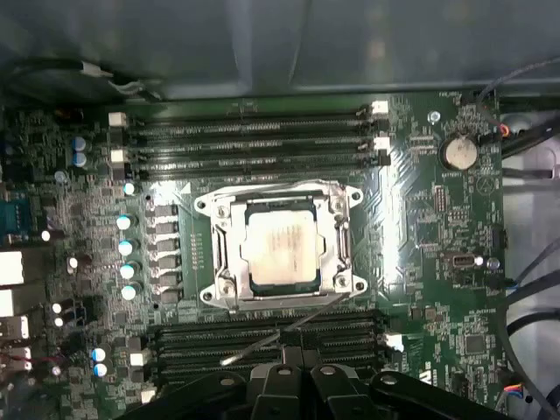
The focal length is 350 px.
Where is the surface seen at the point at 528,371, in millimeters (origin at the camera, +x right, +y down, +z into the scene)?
(176, 111, 242)

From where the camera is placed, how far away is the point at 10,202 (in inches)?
7.97

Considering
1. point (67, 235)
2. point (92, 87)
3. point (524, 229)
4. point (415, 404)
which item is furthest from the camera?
point (524, 229)

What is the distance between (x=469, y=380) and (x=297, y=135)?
7.68 inches

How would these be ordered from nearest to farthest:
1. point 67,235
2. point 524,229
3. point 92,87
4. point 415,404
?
point 415,404
point 92,87
point 67,235
point 524,229

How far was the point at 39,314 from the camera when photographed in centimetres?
20.1

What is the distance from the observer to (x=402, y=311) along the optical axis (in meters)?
0.222

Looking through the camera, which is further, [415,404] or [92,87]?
[92,87]

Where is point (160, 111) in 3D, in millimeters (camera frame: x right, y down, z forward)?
(-71, -61, 204)

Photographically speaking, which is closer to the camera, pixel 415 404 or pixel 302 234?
pixel 415 404

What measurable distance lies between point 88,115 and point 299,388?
195 millimetres

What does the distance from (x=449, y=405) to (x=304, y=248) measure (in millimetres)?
126

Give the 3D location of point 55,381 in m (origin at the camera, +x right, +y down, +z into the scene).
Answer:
(-0.138, 0.103, 0.211)

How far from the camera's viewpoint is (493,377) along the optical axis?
0.226 metres

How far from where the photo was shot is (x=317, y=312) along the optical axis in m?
0.214

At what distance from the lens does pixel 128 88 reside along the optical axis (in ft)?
0.631

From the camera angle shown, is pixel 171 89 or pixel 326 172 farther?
pixel 326 172

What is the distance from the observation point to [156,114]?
206 millimetres

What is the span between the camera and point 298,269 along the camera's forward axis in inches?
8.28

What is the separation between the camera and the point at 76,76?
0.582ft

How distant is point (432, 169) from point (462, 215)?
0.118 ft

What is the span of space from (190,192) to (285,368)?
0.129 metres

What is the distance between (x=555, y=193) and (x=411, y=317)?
0.444 ft
